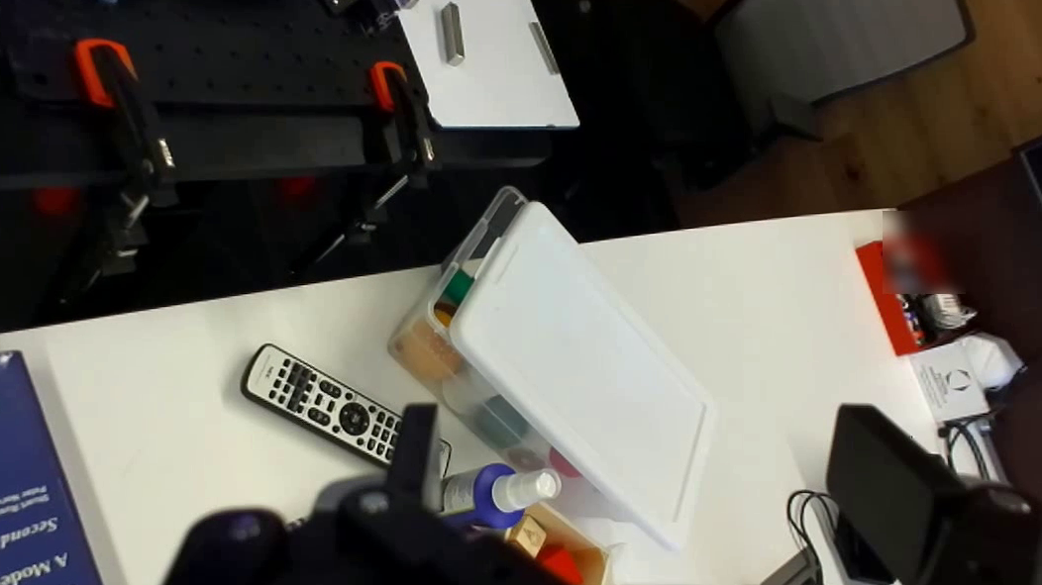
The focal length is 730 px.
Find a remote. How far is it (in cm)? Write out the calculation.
Position in the image: (285, 384)
Edges: (311, 430), (336, 379)
Apparent size = √((336 − 311)² + (430 − 379)²) = 57 px
True size ≈ 5.0 cm
Distance = focal length × true size / apparent size = 730 × 5.0 / 57 = 64.0 cm
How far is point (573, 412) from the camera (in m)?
0.689
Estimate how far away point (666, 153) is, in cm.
194.6
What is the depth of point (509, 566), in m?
0.093
